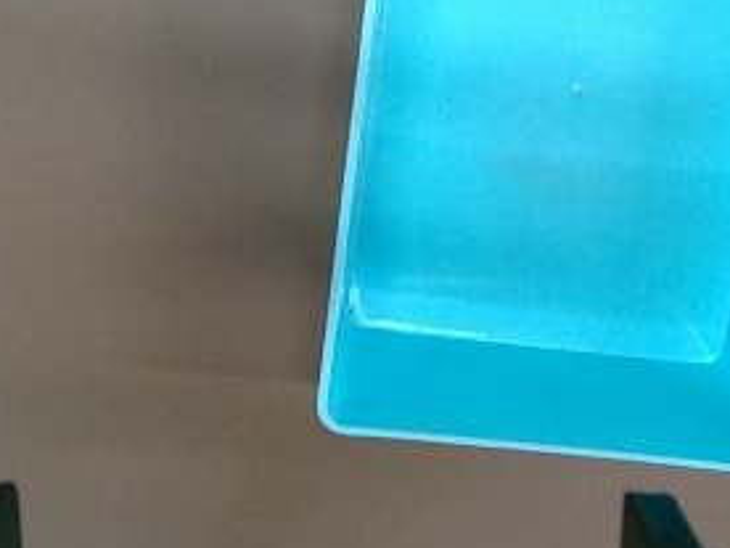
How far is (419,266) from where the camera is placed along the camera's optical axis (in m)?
0.575

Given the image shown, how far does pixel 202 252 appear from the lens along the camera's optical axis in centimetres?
57.3

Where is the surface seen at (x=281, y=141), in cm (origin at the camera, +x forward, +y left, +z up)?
(55.1, 4.5, 7.2)

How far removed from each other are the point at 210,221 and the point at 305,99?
86 millimetres

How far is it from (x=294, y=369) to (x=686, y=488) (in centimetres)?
24.6

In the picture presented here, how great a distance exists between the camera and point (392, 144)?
54.9cm

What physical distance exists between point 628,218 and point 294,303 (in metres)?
0.191

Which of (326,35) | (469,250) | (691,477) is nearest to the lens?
(326,35)

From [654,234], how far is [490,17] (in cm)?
15.3

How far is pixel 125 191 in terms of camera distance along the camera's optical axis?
22.09 inches

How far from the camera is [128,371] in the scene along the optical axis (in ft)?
1.966

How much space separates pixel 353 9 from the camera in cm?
52.5

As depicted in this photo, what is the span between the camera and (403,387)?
0.533 m

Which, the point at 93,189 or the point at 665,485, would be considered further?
the point at 665,485

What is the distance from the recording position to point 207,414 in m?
0.608

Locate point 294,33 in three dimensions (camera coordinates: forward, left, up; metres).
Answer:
(0.530, 0.037, 0.127)

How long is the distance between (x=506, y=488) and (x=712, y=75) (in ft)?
0.883

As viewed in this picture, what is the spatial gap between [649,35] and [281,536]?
1.186ft

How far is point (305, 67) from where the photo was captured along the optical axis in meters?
0.536

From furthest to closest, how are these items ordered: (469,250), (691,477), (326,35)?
(691,477)
(469,250)
(326,35)

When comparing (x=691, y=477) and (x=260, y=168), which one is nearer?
(x=260, y=168)

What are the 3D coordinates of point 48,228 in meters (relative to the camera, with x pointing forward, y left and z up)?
(0.569, 0.173, 0.026)
